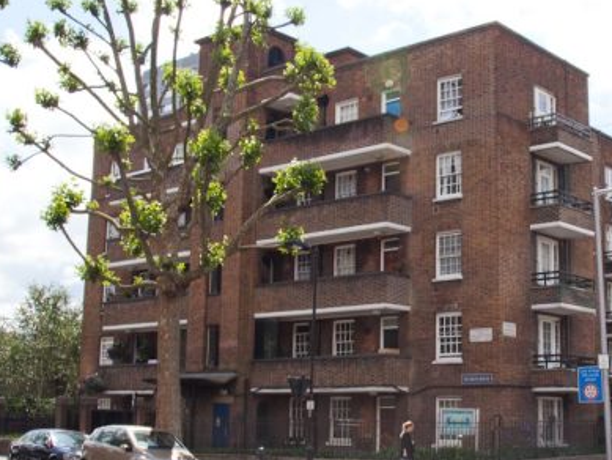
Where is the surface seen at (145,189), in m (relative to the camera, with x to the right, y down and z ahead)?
(-7.14, -1.78, 44.28)

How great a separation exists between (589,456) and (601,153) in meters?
15.6

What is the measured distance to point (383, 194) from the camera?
34.7 m

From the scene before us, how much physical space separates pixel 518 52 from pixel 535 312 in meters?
9.82

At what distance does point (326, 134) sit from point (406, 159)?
11.0ft

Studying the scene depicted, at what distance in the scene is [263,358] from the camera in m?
37.8

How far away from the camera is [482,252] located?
3329 centimetres

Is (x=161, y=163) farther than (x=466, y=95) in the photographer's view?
No

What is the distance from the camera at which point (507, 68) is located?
3516 cm

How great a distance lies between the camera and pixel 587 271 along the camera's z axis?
37600mm

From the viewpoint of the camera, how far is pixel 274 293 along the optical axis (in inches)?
1451

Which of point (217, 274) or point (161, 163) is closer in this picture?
point (161, 163)

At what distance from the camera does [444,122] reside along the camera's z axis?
116 feet

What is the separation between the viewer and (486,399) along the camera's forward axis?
32.2 metres

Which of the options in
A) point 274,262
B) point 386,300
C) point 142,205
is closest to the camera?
point 142,205

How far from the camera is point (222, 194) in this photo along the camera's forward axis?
28.2 metres

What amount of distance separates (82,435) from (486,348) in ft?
44.1

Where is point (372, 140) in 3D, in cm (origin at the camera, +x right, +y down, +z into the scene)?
(250, -334, 3615)

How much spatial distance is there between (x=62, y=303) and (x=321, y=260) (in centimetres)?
2944

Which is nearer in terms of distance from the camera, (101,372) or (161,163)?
(161,163)

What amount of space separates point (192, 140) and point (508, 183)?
39.3 feet

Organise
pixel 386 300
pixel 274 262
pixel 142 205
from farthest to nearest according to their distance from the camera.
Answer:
pixel 274 262
pixel 386 300
pixel 142 205

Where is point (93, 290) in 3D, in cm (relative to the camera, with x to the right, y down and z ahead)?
(-1010, 293, 4733)
